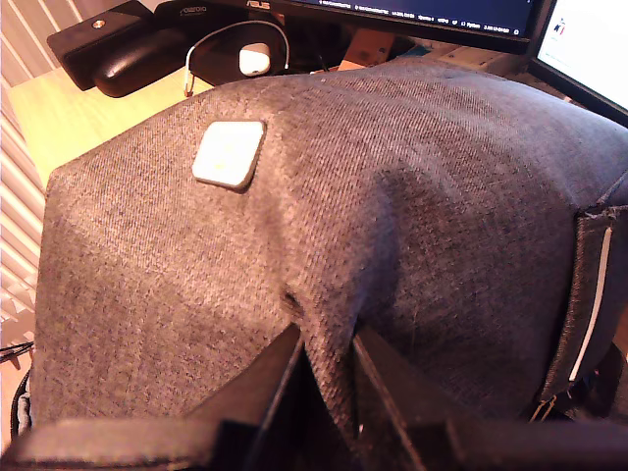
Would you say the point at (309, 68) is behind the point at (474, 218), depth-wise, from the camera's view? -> Yes
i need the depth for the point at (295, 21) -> About 71.7 cm.
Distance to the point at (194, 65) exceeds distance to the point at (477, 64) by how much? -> Depth difference is 16.1 cm.
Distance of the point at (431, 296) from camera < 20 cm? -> Yes
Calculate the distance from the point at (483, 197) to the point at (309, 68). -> Around 55.0 cm, point to point.
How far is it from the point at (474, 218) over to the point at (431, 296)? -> The distance is about 3.3 cm.
